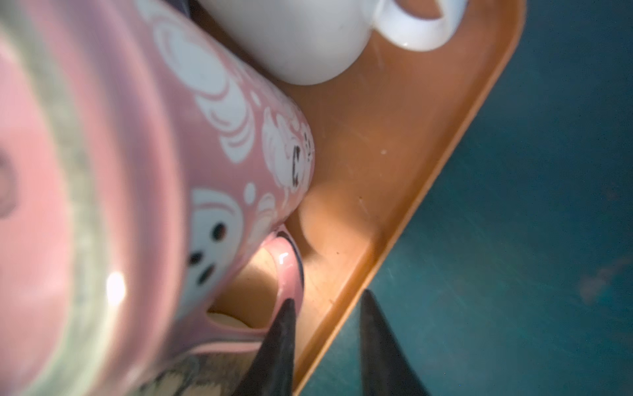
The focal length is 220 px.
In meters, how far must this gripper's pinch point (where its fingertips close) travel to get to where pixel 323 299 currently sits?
0.062

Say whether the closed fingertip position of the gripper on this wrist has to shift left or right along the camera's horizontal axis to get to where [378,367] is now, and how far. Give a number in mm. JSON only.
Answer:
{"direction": "right", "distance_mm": 19}

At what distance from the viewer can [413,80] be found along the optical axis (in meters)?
0.125

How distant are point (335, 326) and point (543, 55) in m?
0.190

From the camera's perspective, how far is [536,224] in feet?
0.424

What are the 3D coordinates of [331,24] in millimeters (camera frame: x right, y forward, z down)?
(5, 85, -57)

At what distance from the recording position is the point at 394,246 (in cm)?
14.2

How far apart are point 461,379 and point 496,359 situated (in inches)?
1.02

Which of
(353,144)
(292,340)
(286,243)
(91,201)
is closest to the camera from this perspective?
(91,201)

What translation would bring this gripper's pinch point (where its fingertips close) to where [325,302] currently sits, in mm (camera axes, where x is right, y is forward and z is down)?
(5, 58, 24)

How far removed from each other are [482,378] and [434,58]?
191mm

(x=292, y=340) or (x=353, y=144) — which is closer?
(x=292, y=340)

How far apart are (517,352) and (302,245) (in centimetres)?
15.1

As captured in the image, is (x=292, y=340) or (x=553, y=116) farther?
(x=553, y=116)

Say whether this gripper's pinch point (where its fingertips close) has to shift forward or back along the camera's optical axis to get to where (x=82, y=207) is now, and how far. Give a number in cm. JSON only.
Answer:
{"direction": "back", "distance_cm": 5.9}

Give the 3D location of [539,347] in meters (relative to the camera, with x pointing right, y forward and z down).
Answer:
(0.139, 0.139, 0.095)

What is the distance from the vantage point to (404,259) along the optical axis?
143mm

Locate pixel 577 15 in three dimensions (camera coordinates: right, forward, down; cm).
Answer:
(13.3, 11.3, -8.1)

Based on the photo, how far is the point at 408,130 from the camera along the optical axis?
13.0cm

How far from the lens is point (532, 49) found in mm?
117

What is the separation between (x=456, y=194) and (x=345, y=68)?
95mm

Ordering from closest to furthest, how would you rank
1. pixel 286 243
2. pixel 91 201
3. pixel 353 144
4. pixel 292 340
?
pixel 91 201 → pixel 292 340 → pixel 286 243 → pixel 353 144

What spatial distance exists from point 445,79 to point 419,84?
1.4cm

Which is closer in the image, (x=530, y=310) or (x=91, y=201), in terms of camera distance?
(x=91, y=201)

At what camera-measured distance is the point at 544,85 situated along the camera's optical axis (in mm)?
119

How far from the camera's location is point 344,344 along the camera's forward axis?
0.514 ft

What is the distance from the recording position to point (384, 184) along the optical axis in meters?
0.136
